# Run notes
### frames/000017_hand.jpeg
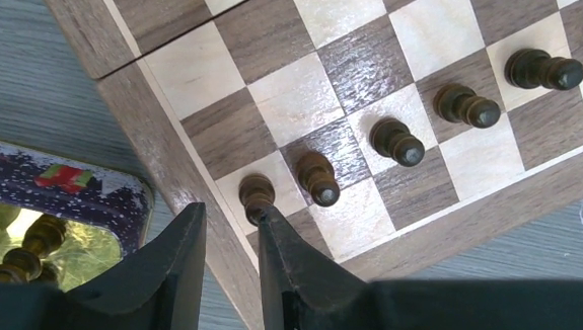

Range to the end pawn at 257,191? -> About 179mm.
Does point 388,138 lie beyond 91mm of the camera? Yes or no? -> Yes.
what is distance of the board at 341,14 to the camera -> About 171mm.
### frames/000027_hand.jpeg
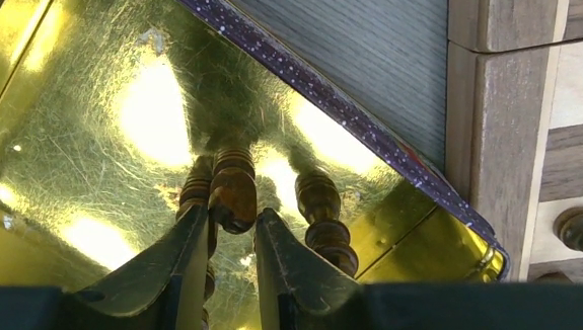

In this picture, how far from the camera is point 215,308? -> About 209mm.
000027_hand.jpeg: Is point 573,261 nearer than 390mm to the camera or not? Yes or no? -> Yes.
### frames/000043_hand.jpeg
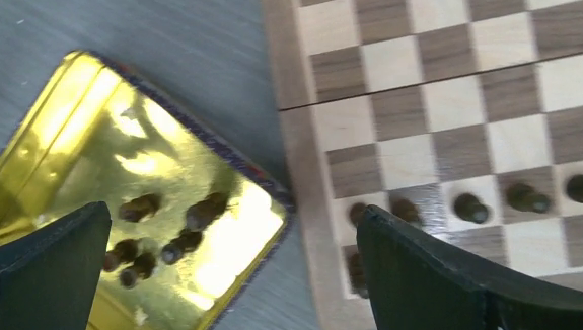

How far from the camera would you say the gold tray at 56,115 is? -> About 278mm.
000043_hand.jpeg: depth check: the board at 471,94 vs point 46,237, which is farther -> The board at 471,94.
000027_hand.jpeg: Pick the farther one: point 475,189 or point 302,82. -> Point 475,189.
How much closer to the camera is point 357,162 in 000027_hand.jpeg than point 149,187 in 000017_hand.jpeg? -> 27mm.
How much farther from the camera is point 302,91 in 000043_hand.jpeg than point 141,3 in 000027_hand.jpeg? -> 124mm.
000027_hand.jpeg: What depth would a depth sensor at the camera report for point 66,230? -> About 182mm.
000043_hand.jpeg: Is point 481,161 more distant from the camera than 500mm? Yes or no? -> No.
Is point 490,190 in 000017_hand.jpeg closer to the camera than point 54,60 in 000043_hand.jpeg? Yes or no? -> Yes.
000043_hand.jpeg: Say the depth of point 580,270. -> About 266mm.
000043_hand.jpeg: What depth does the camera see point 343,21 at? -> About 263mm.
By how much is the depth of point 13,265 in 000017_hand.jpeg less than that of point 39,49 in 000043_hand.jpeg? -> 138mm.
